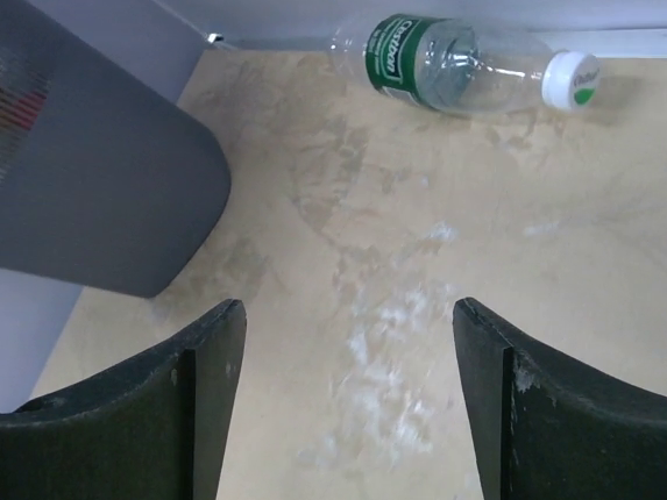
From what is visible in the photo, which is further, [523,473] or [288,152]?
[288,152]

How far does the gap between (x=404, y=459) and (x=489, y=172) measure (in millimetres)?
196

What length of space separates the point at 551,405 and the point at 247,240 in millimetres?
450

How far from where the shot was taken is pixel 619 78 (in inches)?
11.72

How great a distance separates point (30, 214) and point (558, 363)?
0.484 metres

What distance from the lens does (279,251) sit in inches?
18.30

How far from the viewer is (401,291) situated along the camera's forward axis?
35.6 cm

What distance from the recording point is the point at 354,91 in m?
0.473

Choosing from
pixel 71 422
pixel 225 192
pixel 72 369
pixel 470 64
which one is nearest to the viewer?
pixel 71 422

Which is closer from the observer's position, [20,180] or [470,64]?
[470,64]

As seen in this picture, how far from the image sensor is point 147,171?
1.622 feet

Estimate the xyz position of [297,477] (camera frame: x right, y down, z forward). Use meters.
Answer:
(-0.026, 0.164, 0.362)

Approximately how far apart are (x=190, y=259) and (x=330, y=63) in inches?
10.30

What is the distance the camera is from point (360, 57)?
0.389 m

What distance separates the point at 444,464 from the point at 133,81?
0.449m

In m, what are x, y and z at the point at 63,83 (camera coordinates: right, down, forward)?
(-0.230, -0.142, 0.435)

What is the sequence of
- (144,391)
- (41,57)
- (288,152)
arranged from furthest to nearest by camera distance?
(288,152) > (41,57) > (144,391)

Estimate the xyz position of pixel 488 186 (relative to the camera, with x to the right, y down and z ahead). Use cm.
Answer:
(10.5, -4.3, 33.6)

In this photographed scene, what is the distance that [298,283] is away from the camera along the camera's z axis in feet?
1.420

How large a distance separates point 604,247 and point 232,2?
52.9cm

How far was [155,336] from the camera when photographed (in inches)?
22.30

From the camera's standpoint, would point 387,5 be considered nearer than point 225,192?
Yes

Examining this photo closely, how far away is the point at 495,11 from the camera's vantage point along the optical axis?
370mm
